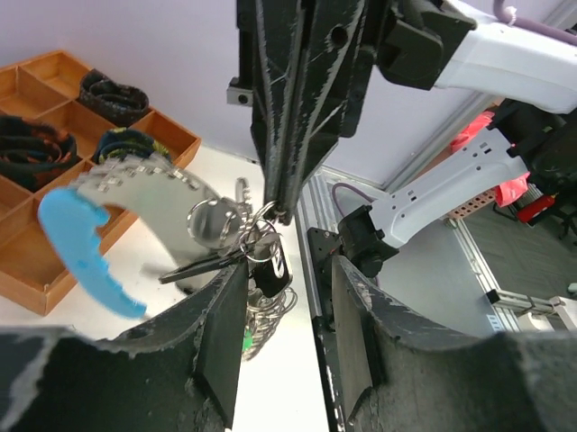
Taking depth into account, the spot at pixel [325, 245] and the spot at pixel [198, 134] are 33.9 cm apart.
The distance from the camera to the spot at pixel [325, 245] is 64.3 cm.
The z-distance from the camera to the spot at pixel [447, 165] is 45.6 cm.
The spot at pixel [382, 368] lies at roughly 6.0 cm from the camera.
